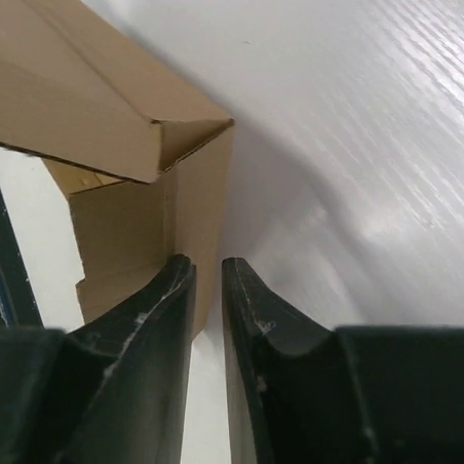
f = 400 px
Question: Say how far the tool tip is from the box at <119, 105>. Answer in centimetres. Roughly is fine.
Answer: 7 cm

